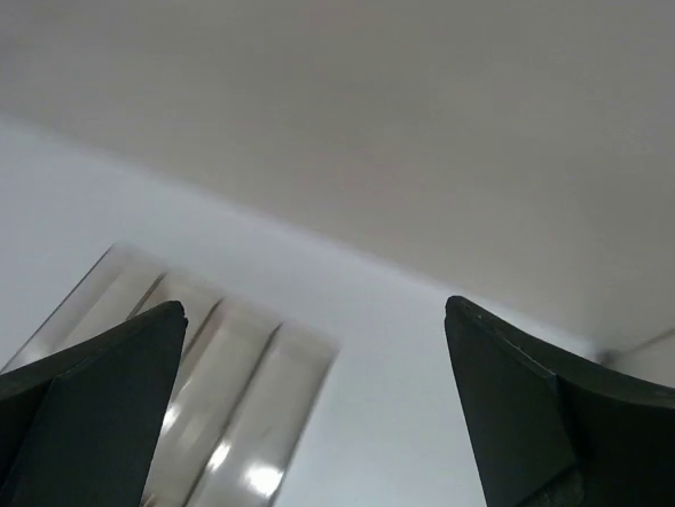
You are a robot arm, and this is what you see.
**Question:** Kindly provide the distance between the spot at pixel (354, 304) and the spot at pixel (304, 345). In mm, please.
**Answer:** 101 millimetres

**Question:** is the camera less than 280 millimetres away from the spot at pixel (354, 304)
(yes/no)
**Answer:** no

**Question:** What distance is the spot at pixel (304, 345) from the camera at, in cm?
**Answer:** 61 centimetres

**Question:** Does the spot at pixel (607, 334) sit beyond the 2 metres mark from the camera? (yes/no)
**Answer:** no

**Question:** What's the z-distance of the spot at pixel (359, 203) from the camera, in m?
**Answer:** 0.61 metres

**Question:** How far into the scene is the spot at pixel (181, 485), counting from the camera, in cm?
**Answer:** 49 centimetres

